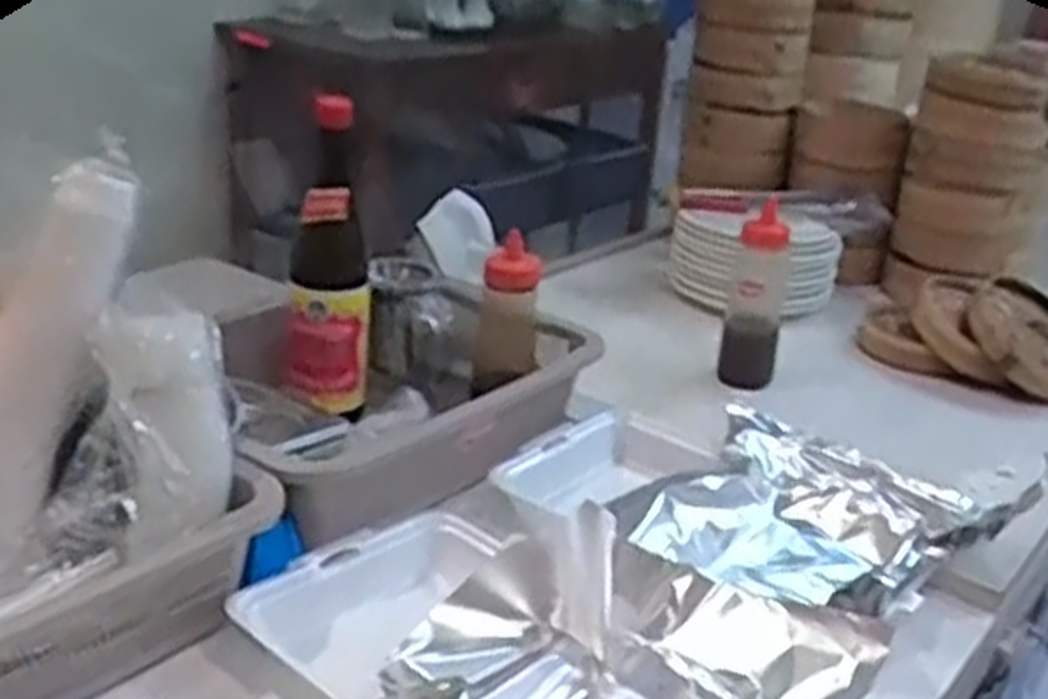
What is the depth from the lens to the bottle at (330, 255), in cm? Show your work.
Edge pixels: (345, 95), (322, 410)
Physical size across the view ≈ 27.3 cm
Apparent size = sqrt((345 - 322)^2 + (410 - 95)^2) = 316 px
Focal length ≈ 1200 px
Distance = focal length * physical size / apparent size = 1200 * 27.3 / 316 = 103.7 cm
